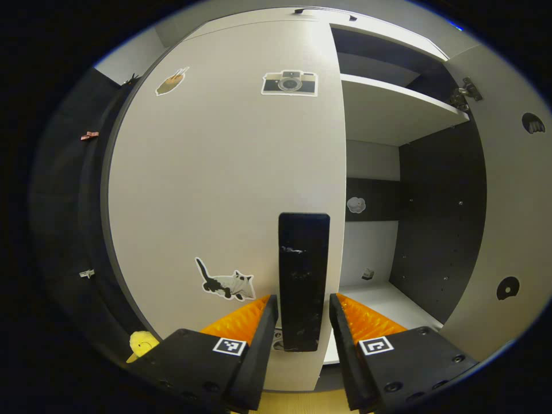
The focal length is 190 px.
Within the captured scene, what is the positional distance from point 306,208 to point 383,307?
1.276 ft

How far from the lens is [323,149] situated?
0.129m

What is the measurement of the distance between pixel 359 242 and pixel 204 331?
43.8 cm

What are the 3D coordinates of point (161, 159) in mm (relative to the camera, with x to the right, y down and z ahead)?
(-108, -49, 142)

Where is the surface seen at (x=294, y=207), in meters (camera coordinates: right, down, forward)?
(0.013, 0.000, 0.134)

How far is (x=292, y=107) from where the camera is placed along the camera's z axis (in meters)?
0.130

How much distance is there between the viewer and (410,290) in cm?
31.8

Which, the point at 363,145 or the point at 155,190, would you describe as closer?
the point at 155,190

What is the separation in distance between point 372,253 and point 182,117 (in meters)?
0.513

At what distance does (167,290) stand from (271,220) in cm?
14.6

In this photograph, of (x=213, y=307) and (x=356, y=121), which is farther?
(x=356, y=121)

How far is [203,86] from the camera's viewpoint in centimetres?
13.6

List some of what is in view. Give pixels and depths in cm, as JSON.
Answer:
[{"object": "black upright bar handle", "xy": [303, 281], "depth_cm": 10.3}]

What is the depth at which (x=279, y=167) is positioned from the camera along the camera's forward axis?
133mm

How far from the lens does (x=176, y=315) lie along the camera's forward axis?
155 millimetres

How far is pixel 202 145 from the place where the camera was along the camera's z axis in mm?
138

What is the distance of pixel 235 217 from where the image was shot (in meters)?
0.139

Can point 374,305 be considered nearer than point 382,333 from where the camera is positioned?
No
